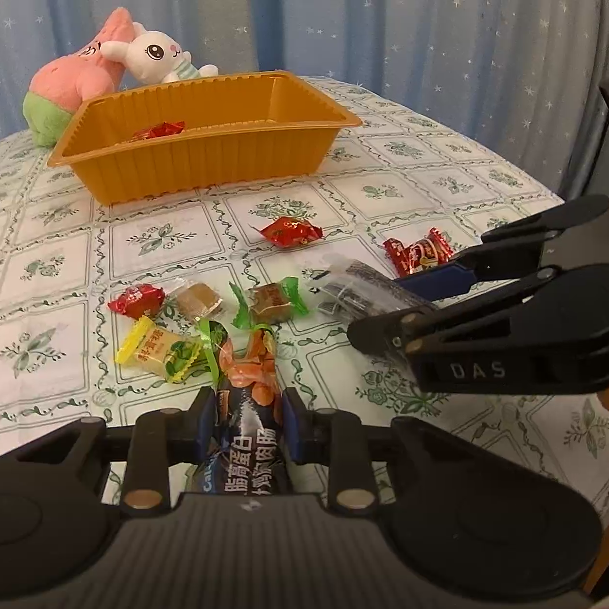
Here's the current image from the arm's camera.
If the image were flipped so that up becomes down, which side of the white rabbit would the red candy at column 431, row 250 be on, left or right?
right
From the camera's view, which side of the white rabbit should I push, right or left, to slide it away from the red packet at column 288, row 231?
right
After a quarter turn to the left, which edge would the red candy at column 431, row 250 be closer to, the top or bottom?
top
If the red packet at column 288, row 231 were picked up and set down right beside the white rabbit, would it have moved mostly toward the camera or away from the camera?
away from the camera
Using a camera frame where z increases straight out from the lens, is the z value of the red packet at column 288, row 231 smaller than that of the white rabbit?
yes
